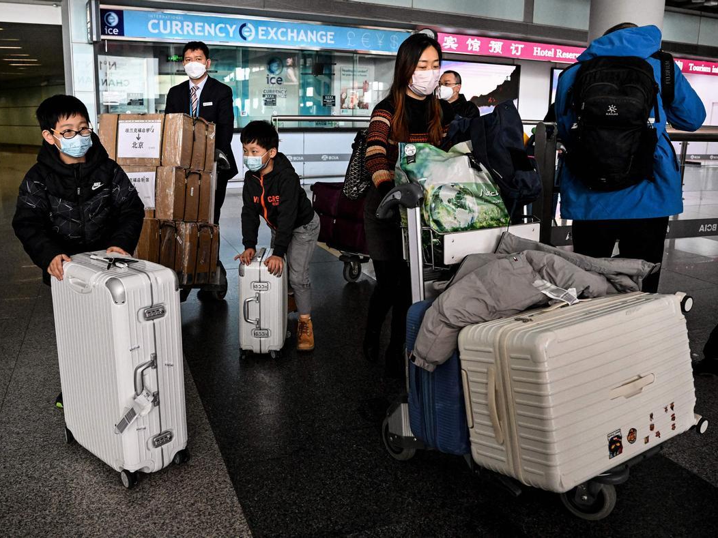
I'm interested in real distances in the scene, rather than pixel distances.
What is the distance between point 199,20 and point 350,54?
3032 mm

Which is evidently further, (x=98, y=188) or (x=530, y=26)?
(x=530, y=26)

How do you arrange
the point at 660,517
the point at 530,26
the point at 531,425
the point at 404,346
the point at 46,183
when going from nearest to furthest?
the point at 531,425
the point at 660,517
the point at 46,183
the point at 404,346
the point at 530,26

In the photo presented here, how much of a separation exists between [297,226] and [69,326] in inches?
62.8

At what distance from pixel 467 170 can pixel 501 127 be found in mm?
208

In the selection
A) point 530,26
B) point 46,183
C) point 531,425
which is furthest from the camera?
point 530,26

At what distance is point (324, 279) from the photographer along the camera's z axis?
18.0 ft

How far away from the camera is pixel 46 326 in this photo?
4.10m

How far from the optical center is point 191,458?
2.53m

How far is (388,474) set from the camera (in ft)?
7.89

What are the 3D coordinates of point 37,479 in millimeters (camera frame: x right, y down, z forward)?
(-1180, 774, 2363)

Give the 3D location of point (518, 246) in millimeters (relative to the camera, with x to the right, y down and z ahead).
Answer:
(604, -85, 2396)

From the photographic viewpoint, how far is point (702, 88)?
16.3 meters

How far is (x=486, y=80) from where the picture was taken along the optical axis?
13750 mm

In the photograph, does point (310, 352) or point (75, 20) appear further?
point (75, 20)

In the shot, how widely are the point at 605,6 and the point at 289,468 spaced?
709 cm

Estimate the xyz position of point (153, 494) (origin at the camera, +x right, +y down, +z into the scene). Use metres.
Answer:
(-0.72, 0.80, 2.27)

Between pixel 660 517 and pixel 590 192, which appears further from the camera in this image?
pixel 590 192

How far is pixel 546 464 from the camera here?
1.73 meters

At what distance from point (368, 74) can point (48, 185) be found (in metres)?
10.9

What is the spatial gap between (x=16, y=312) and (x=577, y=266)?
12.5 ft

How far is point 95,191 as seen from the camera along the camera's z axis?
275 centimetres

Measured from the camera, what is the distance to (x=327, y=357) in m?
3.66
